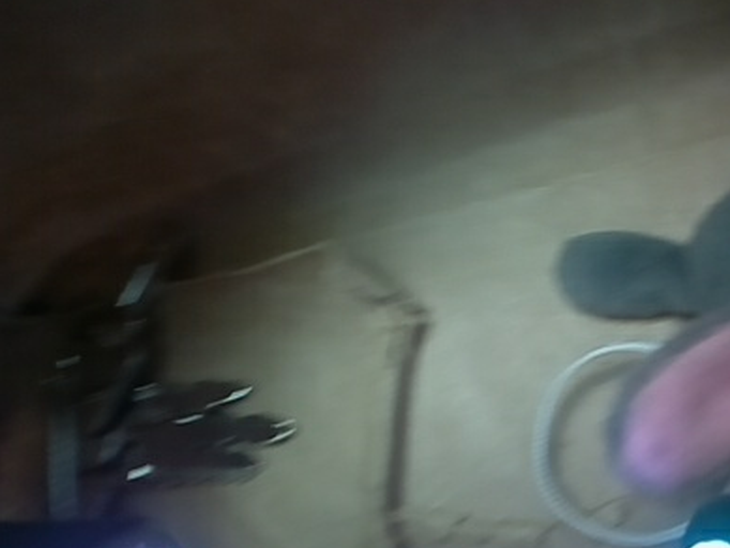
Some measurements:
Operator: Let me know the depth of the spot at pixel (212, 117). A rough figure will do. Write numbers in words.
Robot: Five inches.
Operator: Of the two, the spot at pixel (404, 239) and the point at (710, 395), which is closest to the camera?
Robot: The point at (710, 395).
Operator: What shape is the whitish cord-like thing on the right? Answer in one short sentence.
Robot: It is curved into a round loop.
Operator: how far is it the point at (710, 395) to the spot at pixel (318, 134)
A rough figure will do. Write numbers in words.
Robot: Four inches.
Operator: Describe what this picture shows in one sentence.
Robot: A blurry view of a pale surface with dark, shiny-edged objects on the left, a thin brown strip in the middle, and a whitish loop with grey and pink items on the right.
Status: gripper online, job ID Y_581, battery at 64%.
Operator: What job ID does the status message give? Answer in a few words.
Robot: Job ID Y_581
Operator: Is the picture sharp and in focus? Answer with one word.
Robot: No
Operator: Quick one: depth of the spot at pixel (334, 547)? A rough figure will do. Write numbers in words.
Robot: Four inches.
